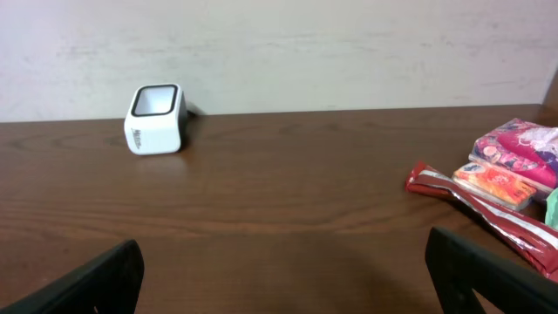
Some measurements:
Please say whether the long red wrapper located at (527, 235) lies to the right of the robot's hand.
Yes.
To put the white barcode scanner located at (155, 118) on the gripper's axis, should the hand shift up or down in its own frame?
Down.
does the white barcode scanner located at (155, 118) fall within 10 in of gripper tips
No.
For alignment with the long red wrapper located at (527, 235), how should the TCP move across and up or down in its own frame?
Right 9.7 in and down 4.5 in.
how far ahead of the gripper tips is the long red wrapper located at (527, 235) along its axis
Approximately 5.8 in.
